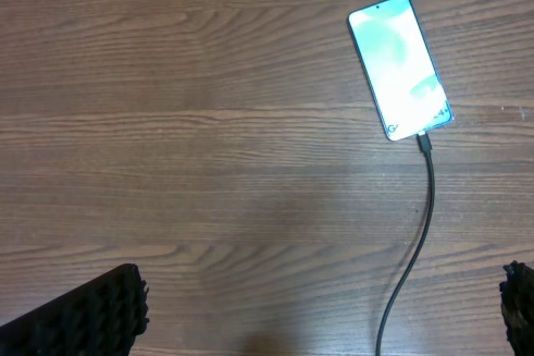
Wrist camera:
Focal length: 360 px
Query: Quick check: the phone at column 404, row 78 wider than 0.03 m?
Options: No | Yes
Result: Yes
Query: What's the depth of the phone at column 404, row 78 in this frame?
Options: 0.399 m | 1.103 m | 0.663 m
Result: 0.399 m
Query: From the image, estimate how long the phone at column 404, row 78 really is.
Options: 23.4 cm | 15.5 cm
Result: 15.5 cm
